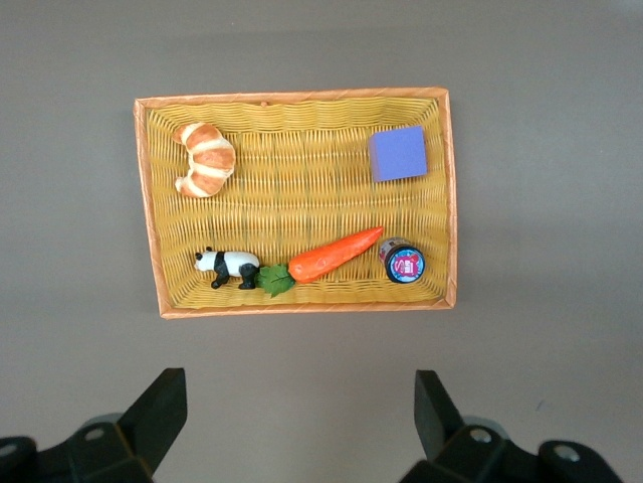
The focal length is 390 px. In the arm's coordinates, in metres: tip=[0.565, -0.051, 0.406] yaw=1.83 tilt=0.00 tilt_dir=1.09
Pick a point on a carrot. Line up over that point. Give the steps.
Carrot: at (313, 264)
Where the gripper would land: (317, 267)
Error right in the picture: about -0.004 m
Error up in the picture: about 0.005 m
Picture right, in the arm's axes = (cos(yaw), sin(yaw)) = (cos(1.83), sin(1.83)) = (-0.256, 0.967)
Picture up, in the arm's axes = (-sin(yaw), cos(yaw)) = (-0.967, -0.256)
Move = error right * picture right + error up * picture up = -0.004 * (-0.256, 0.967) + 0.005 * (-0.967, -0.256) = (-0.004, -0.005) m
Target = tip + move = (0.565, -0.051) + (-0.004, -0.005) = (0.561, -0.056) m
Length of the move = sqrt((-0.004)^2 + (-0.005)^2) = 0.006 m
Lined up before moving (within 0.02 m)? 0.006 < 0.02, so yes
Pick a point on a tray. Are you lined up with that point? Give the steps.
Tray: at (299, 191)
Where the gripper would land: (317, 267)
Error right in the picture: about -0.023 m
Error up in the picture: about 0.104 m
Picture right, in the arm's axes = (cos(yaw), sin(yaw)) = (cos(1.83), sin(1.83)) = (-0.256, 0.967)
Picture up, in the arm's axes = (-sin(yaw), cos(yaw)) = (-0.967, -0.256)
Move = error right * picture right + error up * picture up = -0.023 * (-0.256, 0.967) + 0.104 * (-0.967, -0.256) = (-0.095, -0.049) m
Target = tip + move = (0.565, -0.051) + (-0.095, -0.049) = (0.470, -0.100) m
Length of the move = sqrt((-0.095)^2 + (-0.049)^2) = 0.107 m
Lined up (within 0.02 m)? 0.107 >= 0.02, so no
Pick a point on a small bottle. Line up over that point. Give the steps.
Small bottle: at (403, 261)
Where the gripper would land: (317, 267)
Error right in the picture: about 0.107 m
Error up in the picture: about 0.013 m
Picture right, in the arm's axes = (cos(yaw), sin(yaw)) = (cos(1.83), sin(1.83)) = (-0.256, 0.967)
Picture up, in the arm's axes = (-sin(yaw), cos(yaw)) = (-0.967, -0.256)
Move = error right * picture right + error up * picture up = 0.107 * (-0.256, 0.967) + 0.013 * (-0.967, -0.256) = (-0.040, 0.100) m
Target = tip + move = (0.565, -0.051) + (-0.040, 0.100) = (0.525, 0.049) m
Length of the move = sqrt((-0.040)^2 + 0.100^2) = 0.108 m
Lined up before moving (within 0.02 m)? 0.108 >= 0.02, so no
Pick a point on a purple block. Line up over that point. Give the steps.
Purple block: at (398, 155)
Where the gripper would land: (317, 267)
Error right in the picture: about 0.105 m
Error up in the picture: about 0.143 m
Picture right, in the arm's axes = (cos(yaw), sin(yaw)) = (cos(1.83), sin(1.83)) = (-0.256, 0.967)
Picture up, in the arm's axes = (-sin(yaw), cos(yaw)) = (-0.967, -0.256)
Move = error right * picture right + error up * picture up = 0.105 * (-0.256, 0.967) + 0.143 * (-0.967, -0.256) = (-0.165, 0.065) m
Target = tip + move = (0.565, -0.051) + (-0.165, 0.065) = (0.400, 0.014) m
Length of the move = sqrt((-0.165)^2 + 0.065^2) = 0.177 m
Lined up before moving (within 0.02 m)? 0.177 >= 0.02, so no
